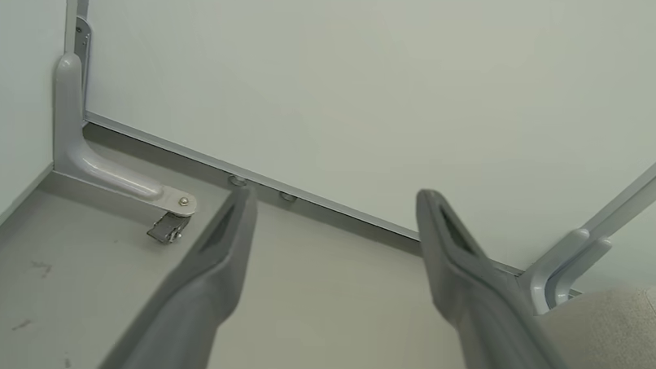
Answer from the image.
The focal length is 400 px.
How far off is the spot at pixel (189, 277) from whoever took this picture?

About 7.7 centimetres

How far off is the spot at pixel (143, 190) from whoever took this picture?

About 59.0 centimetres

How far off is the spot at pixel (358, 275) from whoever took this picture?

About 77.1 centimetres

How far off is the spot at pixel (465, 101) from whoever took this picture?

About 62.9 centimetres

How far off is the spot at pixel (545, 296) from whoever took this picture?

About 88.7 centimetres

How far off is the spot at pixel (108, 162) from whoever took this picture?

About 57.8 centimetres

